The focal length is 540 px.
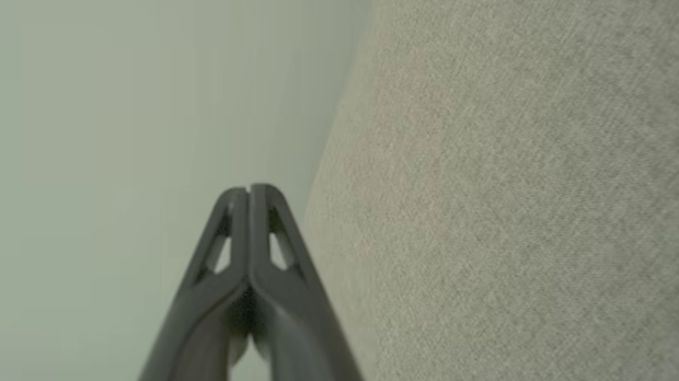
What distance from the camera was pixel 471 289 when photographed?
0.780 feet

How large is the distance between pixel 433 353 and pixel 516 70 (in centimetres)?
12.9

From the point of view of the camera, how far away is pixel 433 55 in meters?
0.287

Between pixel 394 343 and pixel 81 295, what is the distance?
592 mm

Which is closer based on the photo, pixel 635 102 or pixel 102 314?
pixel 635 102

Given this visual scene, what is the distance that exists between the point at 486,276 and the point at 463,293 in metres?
0.017

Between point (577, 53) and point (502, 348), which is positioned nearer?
point (577, 53)

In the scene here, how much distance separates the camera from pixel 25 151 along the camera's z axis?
22.22 inches

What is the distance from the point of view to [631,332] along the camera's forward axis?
16.9cm

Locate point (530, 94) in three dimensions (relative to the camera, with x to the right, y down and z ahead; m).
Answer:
(0.069, -0.036, 0.214)

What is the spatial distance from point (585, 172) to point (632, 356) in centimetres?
5.5

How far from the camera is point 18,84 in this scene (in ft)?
1.733

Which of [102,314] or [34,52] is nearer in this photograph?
[34,52]

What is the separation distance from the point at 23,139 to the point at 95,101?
0.307 feet

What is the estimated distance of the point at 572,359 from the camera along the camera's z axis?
0.614ft

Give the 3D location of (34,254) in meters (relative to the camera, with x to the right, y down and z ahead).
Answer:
(-0.400, 0.088, 0.654)

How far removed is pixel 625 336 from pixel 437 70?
155 millimetres

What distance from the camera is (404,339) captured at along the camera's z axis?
288 mm

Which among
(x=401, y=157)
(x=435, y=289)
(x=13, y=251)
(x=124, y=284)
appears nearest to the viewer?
(x=435, y=289)

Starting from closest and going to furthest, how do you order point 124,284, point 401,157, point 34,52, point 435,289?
point 435,289
point 401,157
point 34,52
point 124,284

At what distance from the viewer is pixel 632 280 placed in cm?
16.9

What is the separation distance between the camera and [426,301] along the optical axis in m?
0.270

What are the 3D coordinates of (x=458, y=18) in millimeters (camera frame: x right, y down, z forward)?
(56, -83, 267)
